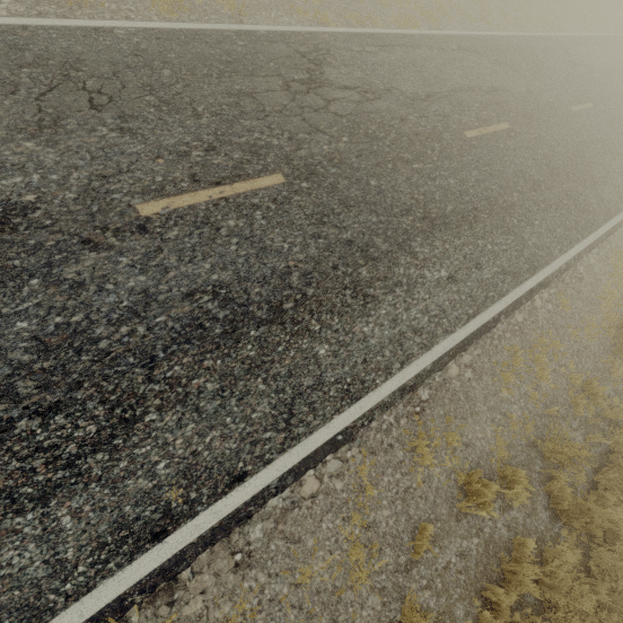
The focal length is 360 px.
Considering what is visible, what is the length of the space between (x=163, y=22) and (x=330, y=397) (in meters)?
7.10

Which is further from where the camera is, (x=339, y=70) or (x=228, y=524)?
(x=339, y=70)

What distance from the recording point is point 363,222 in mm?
6045

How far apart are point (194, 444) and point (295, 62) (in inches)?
285

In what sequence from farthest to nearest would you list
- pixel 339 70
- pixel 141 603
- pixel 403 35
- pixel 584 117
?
pixel 584 117
pixel 403 35
pixel 339 70
pixel 141 603

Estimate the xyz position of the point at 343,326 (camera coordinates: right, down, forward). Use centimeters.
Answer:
(47, 22, 517)

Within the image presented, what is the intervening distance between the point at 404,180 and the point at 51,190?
5.56 metres

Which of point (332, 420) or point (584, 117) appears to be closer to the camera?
point (332, 420)

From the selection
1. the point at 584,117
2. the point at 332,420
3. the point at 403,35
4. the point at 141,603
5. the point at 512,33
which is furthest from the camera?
the point at 512,33

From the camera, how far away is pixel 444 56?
9607mm

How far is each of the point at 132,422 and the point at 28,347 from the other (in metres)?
1.27

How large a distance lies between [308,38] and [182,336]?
725 cm

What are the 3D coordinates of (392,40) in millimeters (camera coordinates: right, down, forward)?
(2076, -6926, 9047)

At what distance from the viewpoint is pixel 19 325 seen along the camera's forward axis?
3.83 meters

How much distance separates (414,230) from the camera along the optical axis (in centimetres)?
642

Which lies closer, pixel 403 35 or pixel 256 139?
pixel 256 139

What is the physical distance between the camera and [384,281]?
574 cm

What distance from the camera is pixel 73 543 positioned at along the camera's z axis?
3376mm

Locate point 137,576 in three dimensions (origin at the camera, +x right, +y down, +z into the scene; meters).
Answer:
(-1.60, 2.45, 3.45)

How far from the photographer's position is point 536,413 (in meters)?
6.05

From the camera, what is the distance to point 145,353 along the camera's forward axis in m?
4.13

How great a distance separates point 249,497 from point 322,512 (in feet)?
3.06

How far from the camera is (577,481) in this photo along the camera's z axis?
5.79 meters
